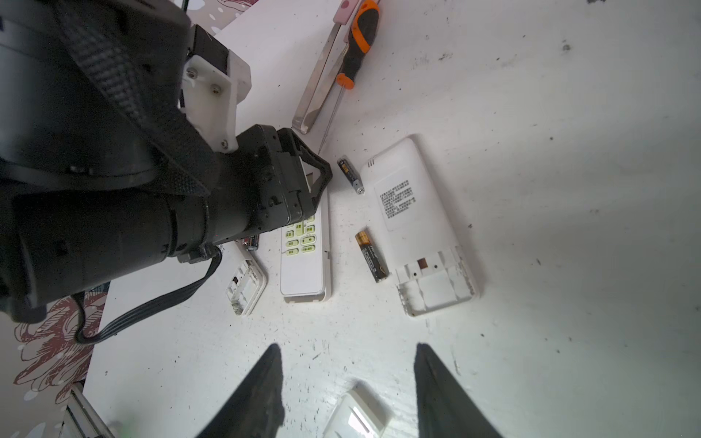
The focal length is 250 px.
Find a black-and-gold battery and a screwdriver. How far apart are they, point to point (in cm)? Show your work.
Black-and-gold battery: at (376, 266), depth ≈ 20.3 cm
Screwdriver: at (363, 28), depth ≈ 24.8 cm
Difference in the image plane ≈ 21.7 cm
Depth difference = 24.8 - 20.3 = 4.5 cm
Straight-line distance = sqrt(difference in the image plane^2 + depth difference^2) = sqrt(21.7^2 + 4.5^2) = 22.2 cm
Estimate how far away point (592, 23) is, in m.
0.163
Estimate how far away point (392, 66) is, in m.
0.245
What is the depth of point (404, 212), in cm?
18.9
